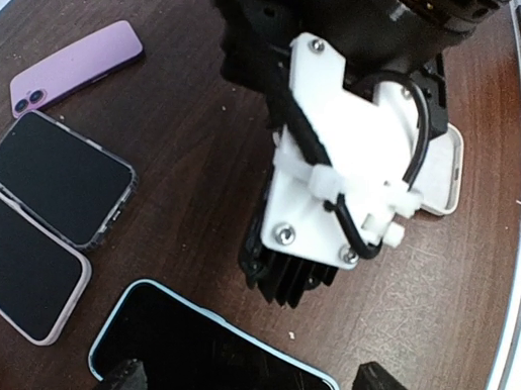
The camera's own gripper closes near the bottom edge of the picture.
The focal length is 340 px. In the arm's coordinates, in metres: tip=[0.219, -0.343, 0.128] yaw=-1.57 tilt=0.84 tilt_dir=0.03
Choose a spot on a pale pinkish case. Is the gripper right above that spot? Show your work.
Pale pinkish case: at (9, 256)
Where the gripper would land: (254, 365)
Offset right in the picture ≈ -0.187 m
Offset up in the picture ≈ 0.061 m
Picture right, in the arm's axes = (cos(yaw), sin(yaw)) = (cos(-1.57), sin(-1.57)) = (0.001, -1.000)
Picture up, in the arm's axes = (-sin(yaw), cos(yaw)) = (1.000, 0.001)
Move = offset right · picture right + offset up · picture up = -0.187 · (0.001, -1.000) + 0.061 · (1.000, 0.001) = (0.061, 0.187) m
Goal = tip + move = (0.219, -0.343) + (0.061, 0.187) = (0.280, -0.156) m
Distance to move = √(0.061² + 0.187²) = 0.197 m
Lined up (within 0.02 m)? 0.197 ≥ 0.02, so no
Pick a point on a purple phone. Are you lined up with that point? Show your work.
Purple phone: at (76, 65)
Where the gripper would land: (254, 365)
Offset right in the picture ≈ -0.177 m
Offset up in the picture ≈ 0.255 m
Picture right, in the arm's axes = (cos(yaw), sin(yaw)) = (cos(-1.57), sin(-1.57)) = (0.001, -1.000)
Picture up, in the arm's axes = (-sin(yaw), cos(yaw)) = (1.000, 0.001)
Move = offset right · picture right + offset up · picture up = -0.177 · (0.001, -1.000) + 0.255 · (1.000, 0.001) = (0.255, 0.177) m
Goal = tip + move = (0.219, -0.343) + (0.255, 0.177) = (0.474, -0.166) m
Distance to move = √(0.255² + 0.177²) = 0.310 m
Lined up (within 0.02 m)? 0.310 ≥ 0.02, so no
